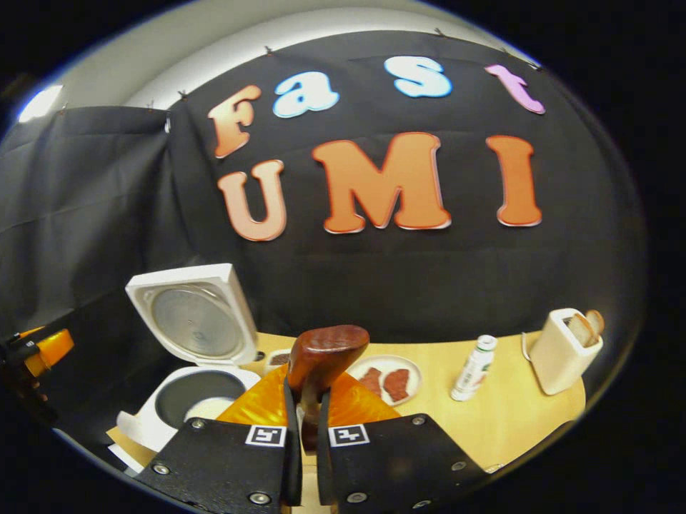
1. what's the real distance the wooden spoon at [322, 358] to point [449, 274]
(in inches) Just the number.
26.5
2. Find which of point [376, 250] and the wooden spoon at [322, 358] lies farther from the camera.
point [376, 250]
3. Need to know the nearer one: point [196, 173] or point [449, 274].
point [449, 274]
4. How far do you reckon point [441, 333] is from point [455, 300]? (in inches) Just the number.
6.0
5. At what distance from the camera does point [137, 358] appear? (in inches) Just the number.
23.2
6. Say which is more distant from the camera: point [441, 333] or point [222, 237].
point [222, 237]
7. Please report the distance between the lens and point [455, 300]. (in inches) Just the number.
26.7
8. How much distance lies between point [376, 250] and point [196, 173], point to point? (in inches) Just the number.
33.0
